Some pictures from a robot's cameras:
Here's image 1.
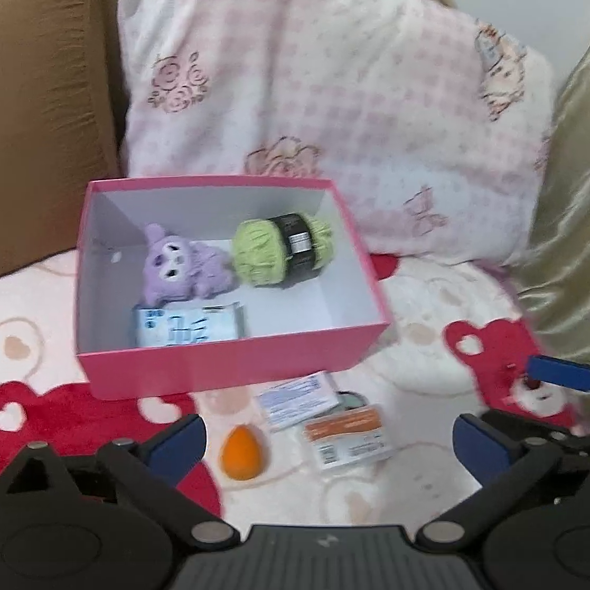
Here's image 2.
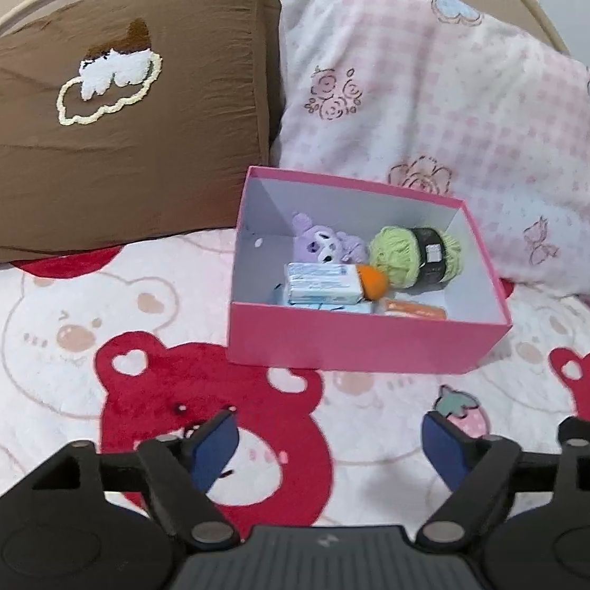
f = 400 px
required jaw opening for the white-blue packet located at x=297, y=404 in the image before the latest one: 1.8 inches.
